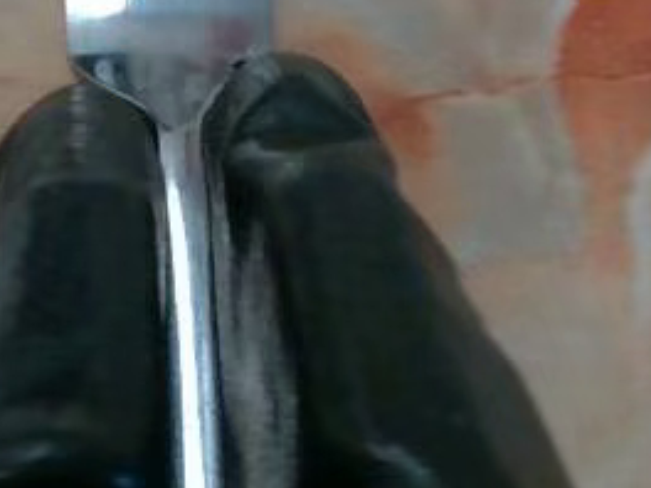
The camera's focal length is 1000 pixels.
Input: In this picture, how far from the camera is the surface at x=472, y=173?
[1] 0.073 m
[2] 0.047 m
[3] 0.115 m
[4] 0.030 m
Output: [3]
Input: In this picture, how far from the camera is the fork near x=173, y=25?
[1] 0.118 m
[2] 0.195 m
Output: [1]
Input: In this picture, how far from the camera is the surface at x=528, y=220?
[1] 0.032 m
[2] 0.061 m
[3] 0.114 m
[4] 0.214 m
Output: [3]
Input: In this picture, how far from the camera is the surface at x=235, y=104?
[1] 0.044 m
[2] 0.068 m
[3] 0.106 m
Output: [3]
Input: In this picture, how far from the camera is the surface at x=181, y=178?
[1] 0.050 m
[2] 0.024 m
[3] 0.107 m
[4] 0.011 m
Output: [3]
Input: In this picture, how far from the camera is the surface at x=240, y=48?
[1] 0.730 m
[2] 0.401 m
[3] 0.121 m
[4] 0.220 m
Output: [3]
